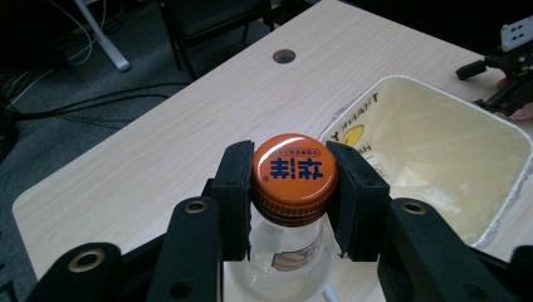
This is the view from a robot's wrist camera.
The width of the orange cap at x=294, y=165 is 26 millimeters.
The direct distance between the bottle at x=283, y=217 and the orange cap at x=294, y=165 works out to 17 millimeters.
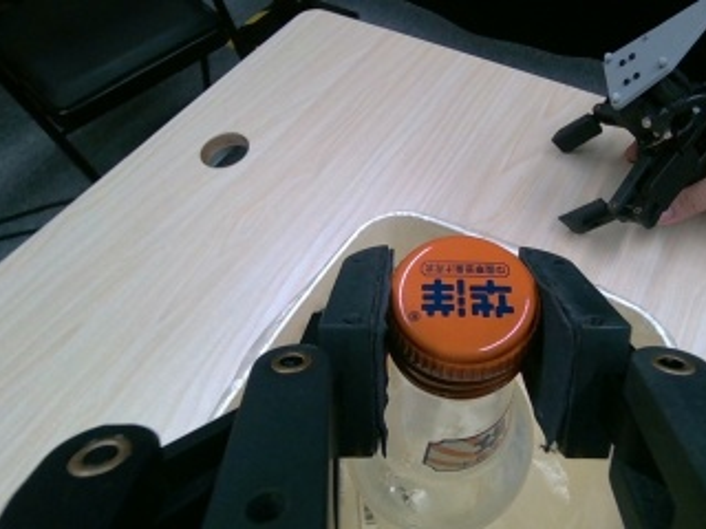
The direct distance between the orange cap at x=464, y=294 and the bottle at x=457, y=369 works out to 14 millimeters.
